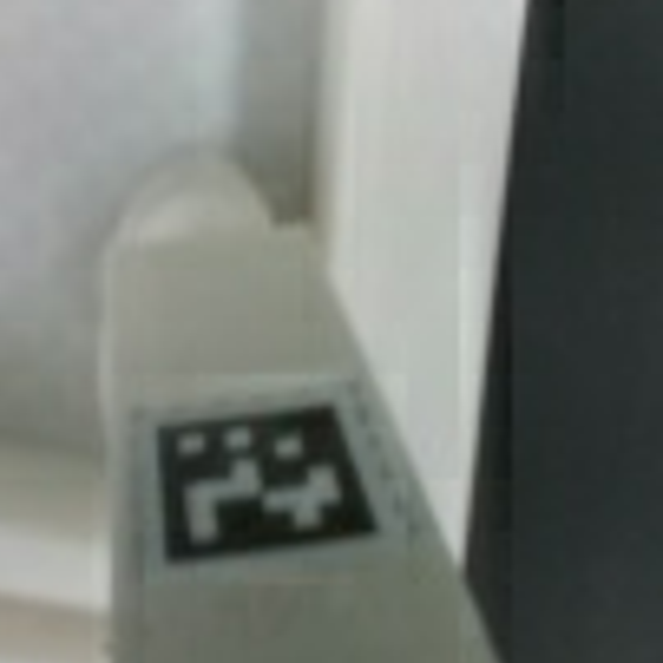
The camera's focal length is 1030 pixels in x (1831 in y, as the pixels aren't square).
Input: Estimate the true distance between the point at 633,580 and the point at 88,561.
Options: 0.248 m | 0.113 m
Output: 0.113 m
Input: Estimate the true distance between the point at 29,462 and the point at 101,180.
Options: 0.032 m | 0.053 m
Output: 0.032 m
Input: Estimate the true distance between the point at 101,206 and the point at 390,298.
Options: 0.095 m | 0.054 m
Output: 0.054 m
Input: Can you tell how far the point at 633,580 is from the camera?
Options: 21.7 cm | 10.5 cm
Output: 21.7 cm
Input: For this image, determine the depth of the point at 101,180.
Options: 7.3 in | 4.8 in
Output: 7.3 in
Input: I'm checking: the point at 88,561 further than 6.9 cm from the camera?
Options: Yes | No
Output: Yes
